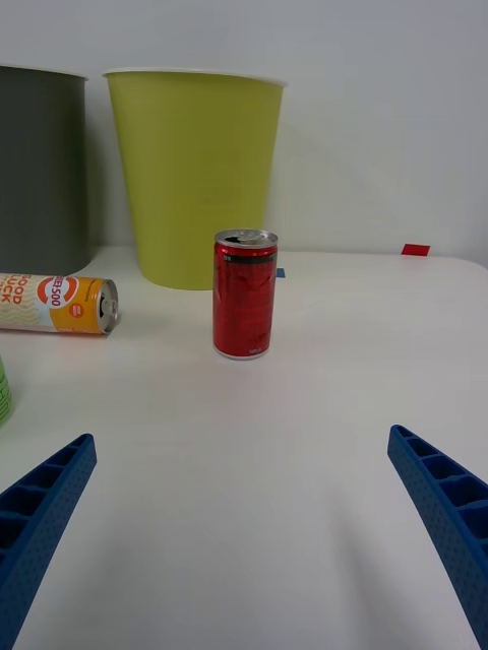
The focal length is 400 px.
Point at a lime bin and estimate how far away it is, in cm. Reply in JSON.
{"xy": [193, 172], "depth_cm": 42.2}
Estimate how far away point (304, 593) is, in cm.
18.3
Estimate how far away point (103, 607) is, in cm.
17.5
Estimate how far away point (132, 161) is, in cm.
43.6
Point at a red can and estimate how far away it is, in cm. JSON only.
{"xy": [244, 295], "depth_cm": 32.1}
